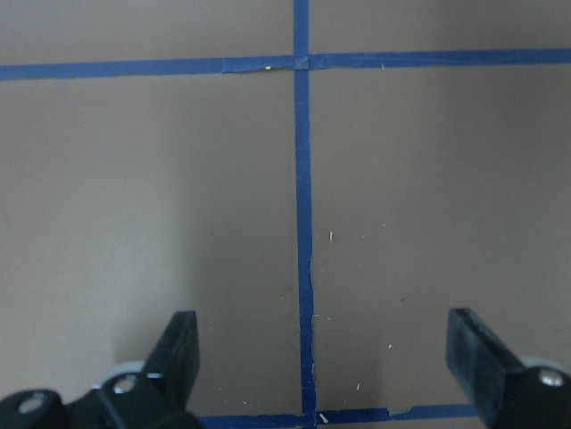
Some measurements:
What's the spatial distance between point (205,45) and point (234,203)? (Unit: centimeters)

about 10.2 centimeters

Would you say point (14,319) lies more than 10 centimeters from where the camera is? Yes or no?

yes

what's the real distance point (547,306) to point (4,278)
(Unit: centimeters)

about 36.6 centimeters

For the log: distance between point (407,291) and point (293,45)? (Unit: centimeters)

about 17.8 centimeters

